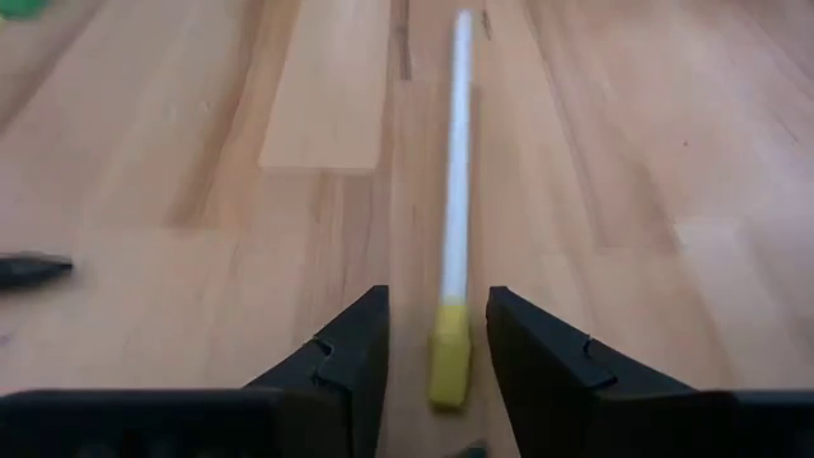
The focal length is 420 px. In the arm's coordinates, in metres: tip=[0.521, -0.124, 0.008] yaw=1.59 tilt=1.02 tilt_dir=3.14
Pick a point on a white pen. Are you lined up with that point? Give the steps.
White pen: at (452, 242)
Where the gripper would land if lowered vertically: (443, 305)
Gap right in the picture ≈ 0.003 m
Gap up in the picture ≈ 0.022 m
Picture right, in the arm's axes = (cos(yaw), sin(yaw)) = (cos(1.59), sin(1.59)) = (-0.019, 1.000)
Picture up, in the arm's axes = (-sin(yaw), cos(yaw)) = (-1.000, -0.019)
Move = gap right × picture right + gap up × picture up = 0.003 × (-0.019, 1.000) + 0.022 × (-1.000, -0.019) = (-0.022, 0.003) m
Goal = tip + move = (0.521, -0.124) + (-0.022, 0.003) = (0.499, -0.121) m
Length of the move = √((-0.022)² + 0.003²) = 0.022 m
Lined up (within 0.02 m)? 0.022 ≥ 0.02, so no
